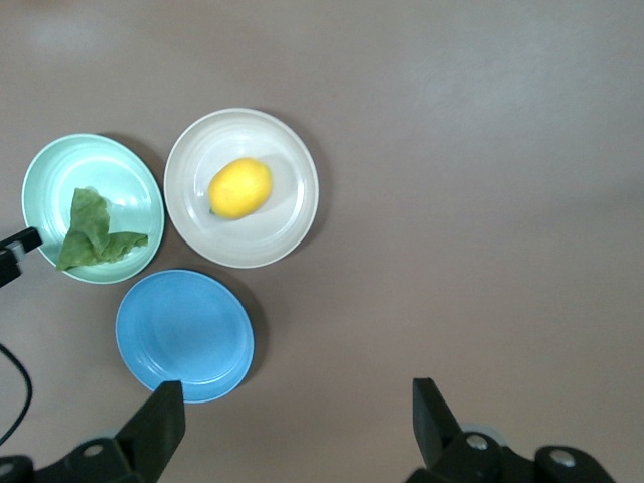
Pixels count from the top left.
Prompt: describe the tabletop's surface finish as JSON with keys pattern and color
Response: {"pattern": "plain", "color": "grayish beige"}

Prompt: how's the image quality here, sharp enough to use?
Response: It's reasonably sharp and evenly lit, with soft shadows and a slight sheen on the table.

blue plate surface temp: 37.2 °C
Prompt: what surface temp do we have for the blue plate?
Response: The blue plate's surface temp is 37.2 °C.

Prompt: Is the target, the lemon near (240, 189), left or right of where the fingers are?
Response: left

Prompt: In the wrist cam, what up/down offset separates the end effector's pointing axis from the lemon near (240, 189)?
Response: up: 9 centimetres

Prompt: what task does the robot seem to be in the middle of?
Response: sorting toy food onto plates

